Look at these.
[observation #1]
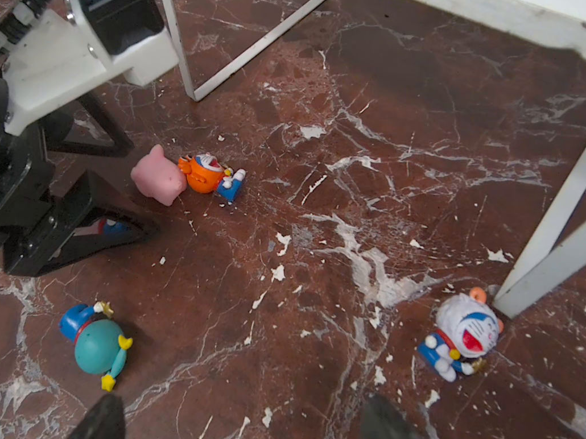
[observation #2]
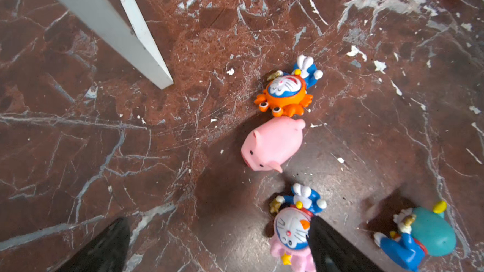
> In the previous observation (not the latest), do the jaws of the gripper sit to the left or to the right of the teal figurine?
right
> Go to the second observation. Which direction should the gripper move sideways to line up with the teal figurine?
right
